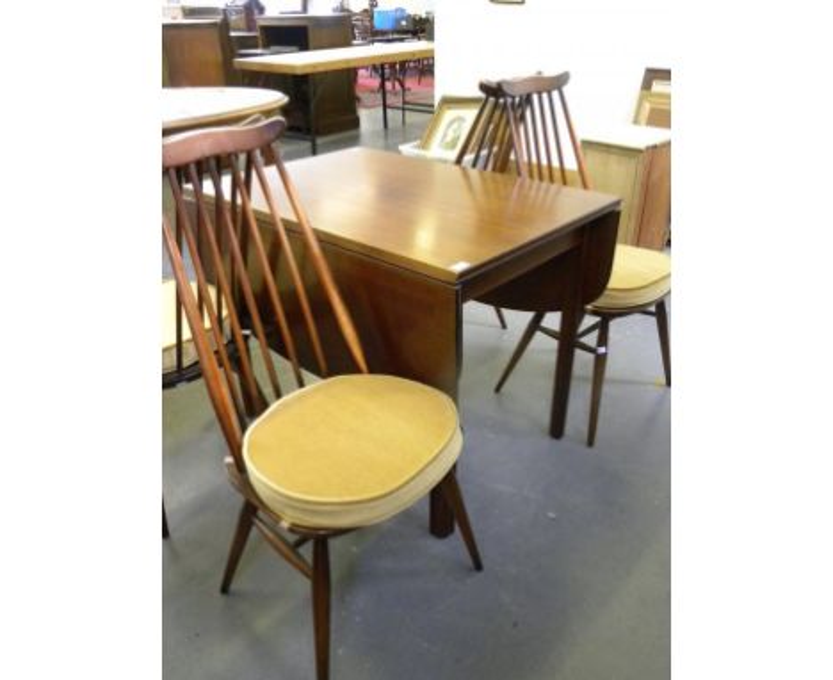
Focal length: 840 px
Say which is physically larger, the oval seat cushion at (351, 449) or the wooden table top at (431, 209).
=> The wooden table top.
Need the stick back dining chair at (540, 155)'s length. I need it in metres. Roughly is fine.
=> 0.9 m.
Work out how far the oval seat cushion at (351, 449) is from the stick back dining chair at (540, 155). I need it in metres. Roughly is fine.
=> 1.2 m.
which is nearer, the stick back dining chair at (540, 155) or the oval seat cushion at (351, 449)
=> The oval seat cushion.
